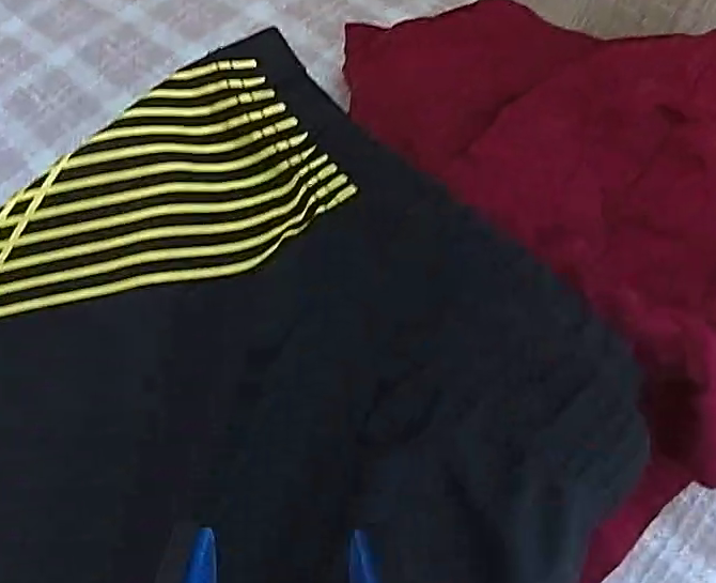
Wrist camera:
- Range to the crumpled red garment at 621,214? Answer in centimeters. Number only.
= 18.1
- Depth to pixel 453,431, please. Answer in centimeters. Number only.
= 16.4
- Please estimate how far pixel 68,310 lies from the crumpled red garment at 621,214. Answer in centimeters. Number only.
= 16.8
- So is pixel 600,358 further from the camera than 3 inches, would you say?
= Yes
